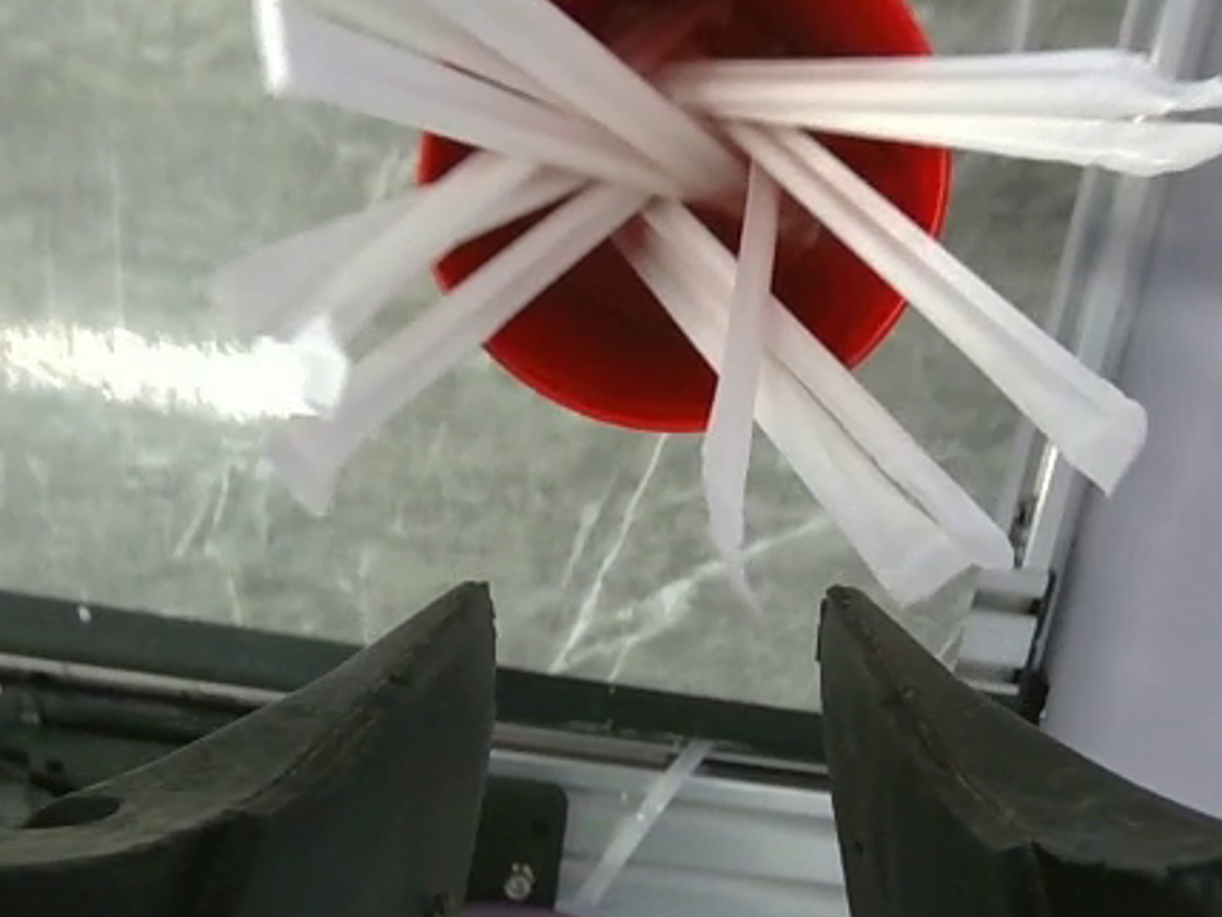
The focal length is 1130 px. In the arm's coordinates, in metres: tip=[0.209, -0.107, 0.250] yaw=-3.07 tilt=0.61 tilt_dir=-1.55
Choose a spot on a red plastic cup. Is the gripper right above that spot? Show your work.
Red plastic cup: at (599, 351)
Where the gripper would land: (658, 449)
Error right in the picture ≈ -0.015 m
Error up in the picture ≈ 0.014 m
Picture right, in the arm's axes = (cos(yaw), sin(yaw)) = (cos(-3.07), sin(-3.07)) = (-0.997, -0.072)
Picture up, in the arm's axes = (-sin(yaw), cos(yaw)) = (0.072, -0.997)
Move = error right * picture right + error up * picture up = -0.015 * (-0.997, -0.072) + 0.014 * (0.072, -0.997) = (0.016, -0.013) m
New position = tip + move = (0.209, -0.107) + (0.016, -0.013) = (0.225, -0.120) m
Length of the move = sqrt(0.016^2 + (-0.013)^2) = 0.021 m
Lined up (within 0.02 m)? 0.021 >= 0.02, so no
